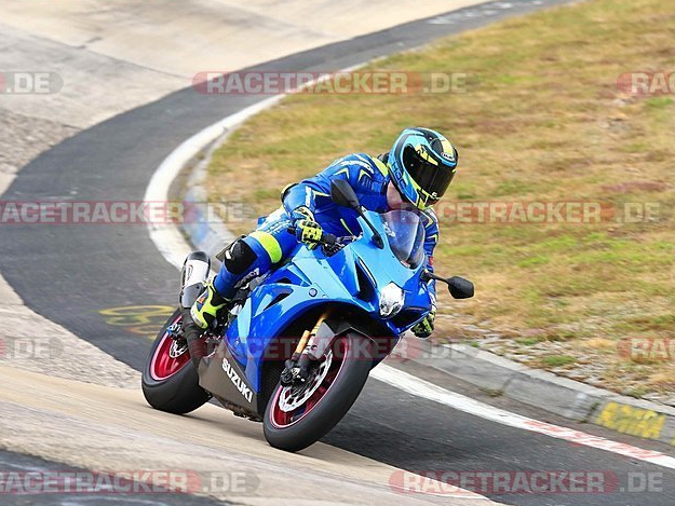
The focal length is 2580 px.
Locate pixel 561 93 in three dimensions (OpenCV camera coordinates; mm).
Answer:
(3024, -2162, 34935)

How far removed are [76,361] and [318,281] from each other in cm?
455

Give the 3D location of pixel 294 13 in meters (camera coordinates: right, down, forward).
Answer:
(-0.77, -4.29, 46.20)

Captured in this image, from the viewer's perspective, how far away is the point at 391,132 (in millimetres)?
32307

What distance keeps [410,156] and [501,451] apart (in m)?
2.09

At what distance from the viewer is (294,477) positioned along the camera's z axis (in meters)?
11.6

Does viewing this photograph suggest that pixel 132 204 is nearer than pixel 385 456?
No

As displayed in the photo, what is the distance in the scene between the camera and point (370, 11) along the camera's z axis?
4723 cm

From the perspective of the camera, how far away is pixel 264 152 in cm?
3099

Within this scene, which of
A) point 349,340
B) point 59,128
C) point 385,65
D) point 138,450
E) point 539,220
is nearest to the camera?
point 138,450

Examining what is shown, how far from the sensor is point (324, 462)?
13669 mm

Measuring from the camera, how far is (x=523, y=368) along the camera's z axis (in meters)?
17.7

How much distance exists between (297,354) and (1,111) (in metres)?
20.7

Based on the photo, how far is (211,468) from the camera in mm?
11222

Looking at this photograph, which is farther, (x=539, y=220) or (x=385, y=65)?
(x=385, y=65)

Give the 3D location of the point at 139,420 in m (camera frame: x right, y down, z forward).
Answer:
(-1.08, 0.92, 14.16)

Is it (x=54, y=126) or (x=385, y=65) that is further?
(x=385, y=65)

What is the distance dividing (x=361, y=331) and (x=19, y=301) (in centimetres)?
792

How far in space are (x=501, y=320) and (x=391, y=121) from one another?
14.1 meters

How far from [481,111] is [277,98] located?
4.29 m

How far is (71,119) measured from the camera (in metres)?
34.3

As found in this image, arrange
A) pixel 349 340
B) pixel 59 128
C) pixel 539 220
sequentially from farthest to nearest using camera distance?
pixel 59 128, pixel 539 220, pixel 349 340

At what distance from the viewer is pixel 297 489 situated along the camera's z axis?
11.1 meters
